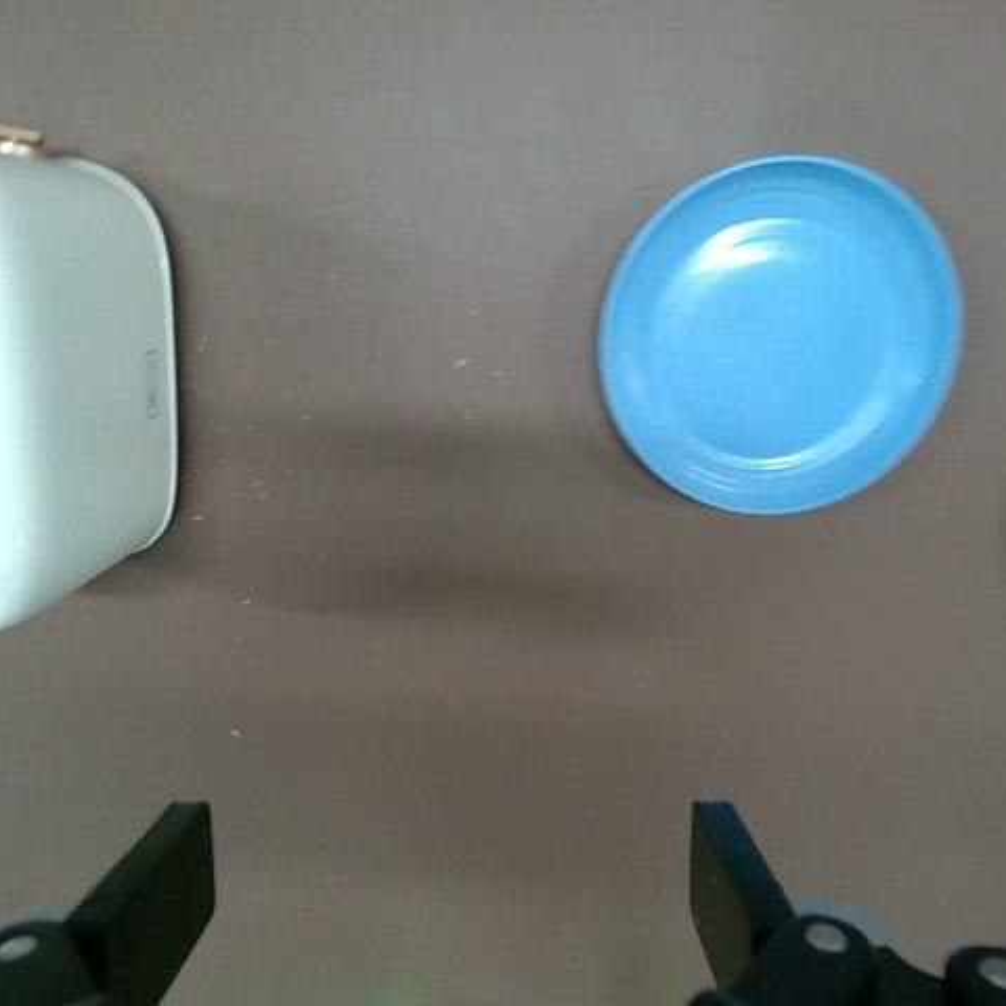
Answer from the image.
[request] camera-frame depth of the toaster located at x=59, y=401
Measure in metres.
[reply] Maybe 0.37m.
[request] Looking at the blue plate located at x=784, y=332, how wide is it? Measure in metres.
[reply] Around 0.20m across.
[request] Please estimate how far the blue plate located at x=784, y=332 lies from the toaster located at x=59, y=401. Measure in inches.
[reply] Looks like 15in.
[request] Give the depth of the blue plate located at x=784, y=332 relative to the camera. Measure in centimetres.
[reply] Close to 47cm.
